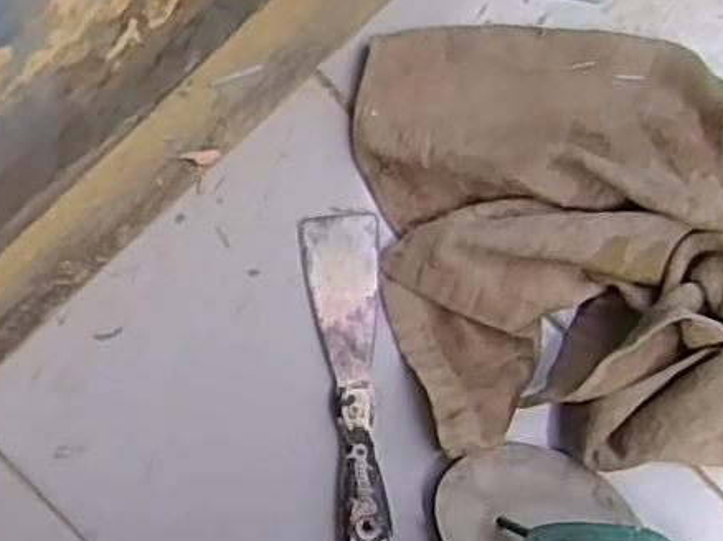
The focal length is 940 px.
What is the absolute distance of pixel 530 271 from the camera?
0.57 metres

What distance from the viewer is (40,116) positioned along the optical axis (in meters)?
0.44

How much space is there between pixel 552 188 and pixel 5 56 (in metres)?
0.32

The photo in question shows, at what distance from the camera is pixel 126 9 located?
0.43 m

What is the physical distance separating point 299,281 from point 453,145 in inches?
4.84

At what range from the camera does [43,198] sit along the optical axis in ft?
1.78

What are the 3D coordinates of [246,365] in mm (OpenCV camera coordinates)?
(-70, 58, 567)

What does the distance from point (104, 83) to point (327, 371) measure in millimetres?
213

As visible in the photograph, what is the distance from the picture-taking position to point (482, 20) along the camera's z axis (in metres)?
0.61

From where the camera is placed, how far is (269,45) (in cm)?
59.0

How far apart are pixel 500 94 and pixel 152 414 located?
28.9 centimetres

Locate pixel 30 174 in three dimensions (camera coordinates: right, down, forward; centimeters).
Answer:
(-17.4, -5.1, 49.2)

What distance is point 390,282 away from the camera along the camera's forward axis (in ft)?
1.92

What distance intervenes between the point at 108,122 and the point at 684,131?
34.4 cm

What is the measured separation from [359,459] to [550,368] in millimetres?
135

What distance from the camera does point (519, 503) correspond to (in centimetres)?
57.1

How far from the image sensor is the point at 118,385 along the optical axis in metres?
0.56

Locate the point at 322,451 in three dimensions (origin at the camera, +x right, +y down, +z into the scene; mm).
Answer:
(-24, 109, 565)
